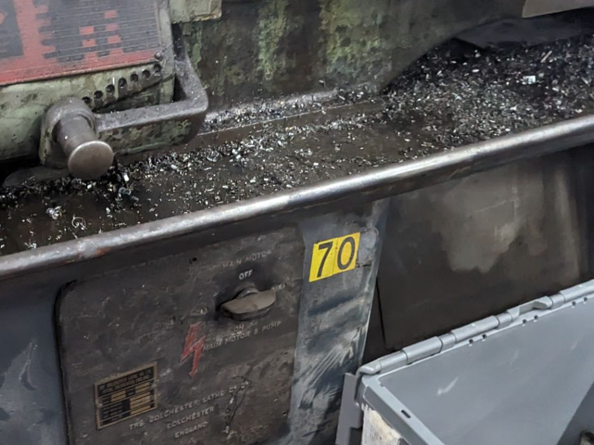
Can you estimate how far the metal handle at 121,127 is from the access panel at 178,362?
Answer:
~33 cm.
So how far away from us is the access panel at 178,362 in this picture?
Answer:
~135 cm.
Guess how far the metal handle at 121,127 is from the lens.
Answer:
~114 cm.
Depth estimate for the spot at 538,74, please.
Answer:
~155 cm.
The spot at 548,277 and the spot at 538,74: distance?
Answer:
~43 cm.
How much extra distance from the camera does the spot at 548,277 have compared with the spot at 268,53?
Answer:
~47 cm.
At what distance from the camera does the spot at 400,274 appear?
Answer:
~168 cm.
